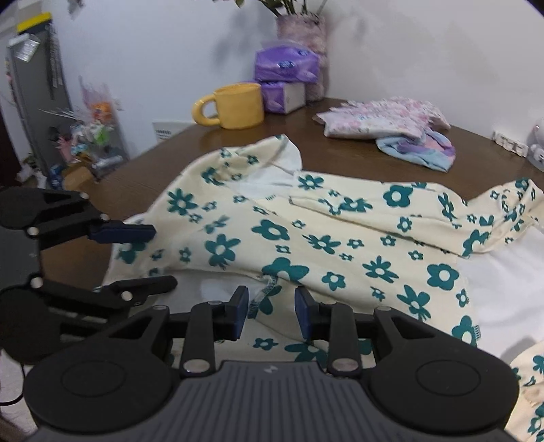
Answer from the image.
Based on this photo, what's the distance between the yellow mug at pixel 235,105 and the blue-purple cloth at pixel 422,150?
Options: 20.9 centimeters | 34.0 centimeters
34.0 centimeters
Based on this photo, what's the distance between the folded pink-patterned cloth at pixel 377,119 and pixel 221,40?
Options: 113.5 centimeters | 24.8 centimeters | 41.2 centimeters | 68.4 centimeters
68.4 centimeters
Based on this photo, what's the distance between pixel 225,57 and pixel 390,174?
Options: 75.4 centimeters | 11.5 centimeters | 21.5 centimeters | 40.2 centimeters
75.4 centimeters
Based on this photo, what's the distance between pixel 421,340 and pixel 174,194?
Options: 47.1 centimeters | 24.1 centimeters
24.1 centimeters
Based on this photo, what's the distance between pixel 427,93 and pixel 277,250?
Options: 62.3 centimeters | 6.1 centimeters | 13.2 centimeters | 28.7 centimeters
62.3 centimeters
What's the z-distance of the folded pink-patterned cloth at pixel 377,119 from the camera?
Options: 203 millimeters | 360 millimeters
360 millimeters
